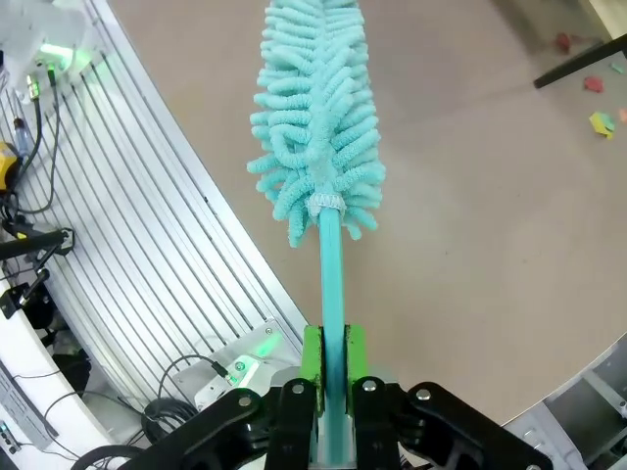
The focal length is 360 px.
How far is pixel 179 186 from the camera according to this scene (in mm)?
554

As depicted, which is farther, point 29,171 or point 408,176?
point 29,171

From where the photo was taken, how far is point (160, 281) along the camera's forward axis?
59.0cm

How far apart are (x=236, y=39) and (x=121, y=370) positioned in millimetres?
644

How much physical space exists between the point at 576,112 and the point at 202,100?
0.443 metres

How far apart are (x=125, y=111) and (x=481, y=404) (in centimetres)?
71.5

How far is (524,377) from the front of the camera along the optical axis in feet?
1.218

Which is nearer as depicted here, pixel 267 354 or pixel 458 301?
pixel 458 301

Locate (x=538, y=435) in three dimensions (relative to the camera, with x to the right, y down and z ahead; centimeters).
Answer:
(123.6, 99.9, 139.4)

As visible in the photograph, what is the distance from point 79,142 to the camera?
0.572 m

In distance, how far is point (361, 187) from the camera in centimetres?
15.9

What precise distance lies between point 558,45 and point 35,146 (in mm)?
905

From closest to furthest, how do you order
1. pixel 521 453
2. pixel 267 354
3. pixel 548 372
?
1. pixel 521 453
2. pixel 548 372
3. pixel 267 354

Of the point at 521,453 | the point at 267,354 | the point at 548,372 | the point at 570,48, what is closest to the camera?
the point at 521,453

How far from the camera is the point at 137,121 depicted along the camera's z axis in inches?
21.50

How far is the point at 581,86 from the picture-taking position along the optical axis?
0.294 m

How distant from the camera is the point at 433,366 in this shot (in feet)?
1.290

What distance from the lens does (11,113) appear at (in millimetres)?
542

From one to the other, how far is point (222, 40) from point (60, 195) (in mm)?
476

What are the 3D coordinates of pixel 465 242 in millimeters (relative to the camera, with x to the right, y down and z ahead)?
(176, -3, 361)

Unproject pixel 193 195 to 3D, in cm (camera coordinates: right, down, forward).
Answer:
(-17.6, -8.0, 55.2)

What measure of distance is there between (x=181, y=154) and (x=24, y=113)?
0.405 metres

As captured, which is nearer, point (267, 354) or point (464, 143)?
point (464, 143)
